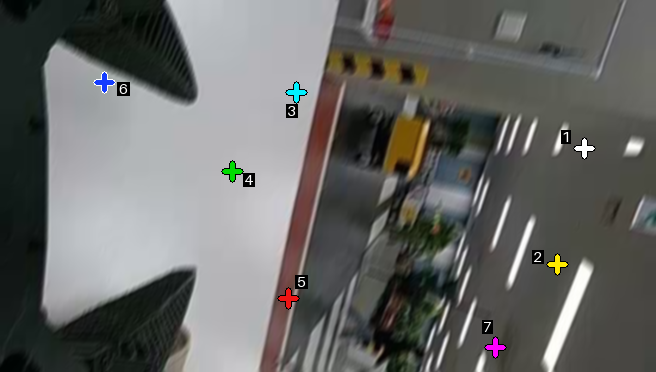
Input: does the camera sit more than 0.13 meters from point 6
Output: Yes.
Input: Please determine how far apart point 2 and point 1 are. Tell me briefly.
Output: From point 2 to point 1 it is 1.65 meters.
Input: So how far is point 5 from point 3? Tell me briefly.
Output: The estimated distance from point 3 to point 5 is 3.03 meters.
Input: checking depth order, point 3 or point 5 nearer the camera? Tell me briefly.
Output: Out of point 3 and point 5, closest to the camera is point 3.
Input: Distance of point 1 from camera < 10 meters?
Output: Yes.
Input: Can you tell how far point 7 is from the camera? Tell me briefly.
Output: From where the picture was taken, point 7 is about 5.70 meters away.
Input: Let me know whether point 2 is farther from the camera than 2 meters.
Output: Yes.
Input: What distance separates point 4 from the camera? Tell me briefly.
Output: Along the camera's viewing axis, point 4 is 0.42 meters out.
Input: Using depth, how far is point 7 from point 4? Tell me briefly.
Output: Between point 7 and point 4, the distance is 6.69 meters.
